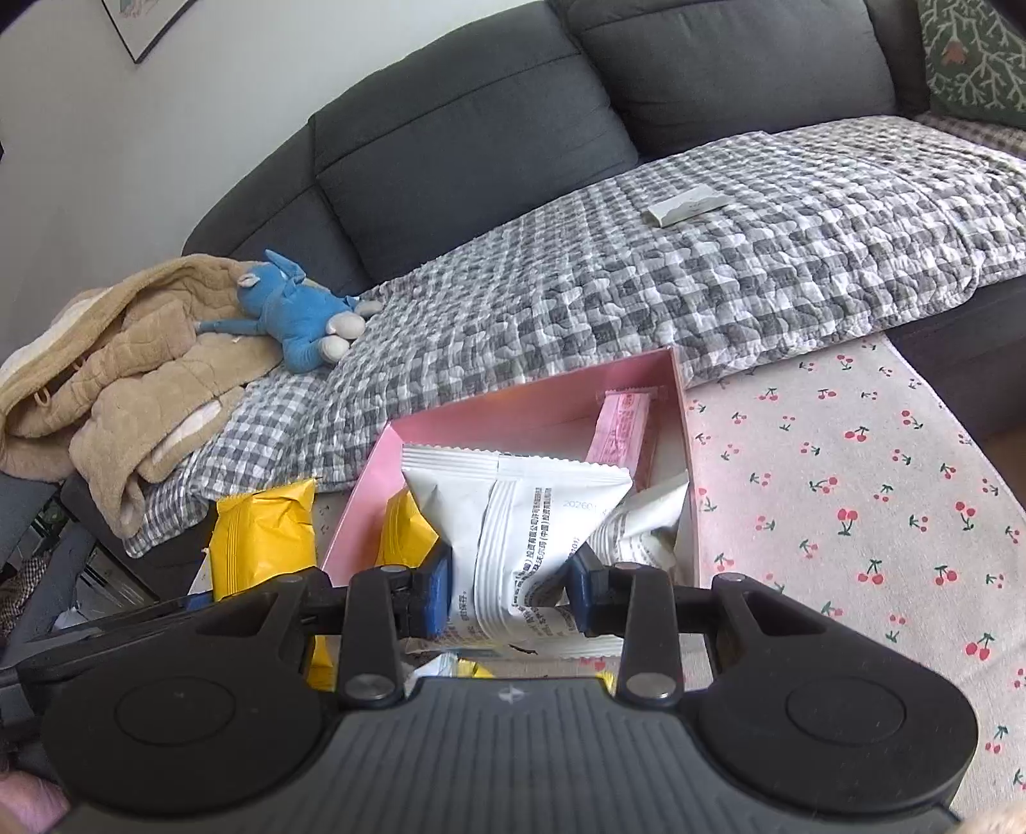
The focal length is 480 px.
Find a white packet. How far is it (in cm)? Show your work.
Pixel: (514, 516)
Edges: (503, 643), (518, 456)
Apparent size = sqrt((518 - 503)^2 + (643 - 456)^2) = 188 px
Real size ≈ 5.4 cm
Depth = focal length * real size / apparent size = 480 * 5.4 / 188 = 13.8 cm
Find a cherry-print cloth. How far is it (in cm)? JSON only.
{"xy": [842, 487], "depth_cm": 22.7}
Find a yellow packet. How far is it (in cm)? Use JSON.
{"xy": [261, 537], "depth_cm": 19.3}
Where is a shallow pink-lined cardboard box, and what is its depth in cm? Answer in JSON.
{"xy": [550, 415], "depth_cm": 37.7}
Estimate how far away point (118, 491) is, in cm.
60.5
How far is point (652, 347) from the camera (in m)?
0.35
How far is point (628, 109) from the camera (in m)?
0.68
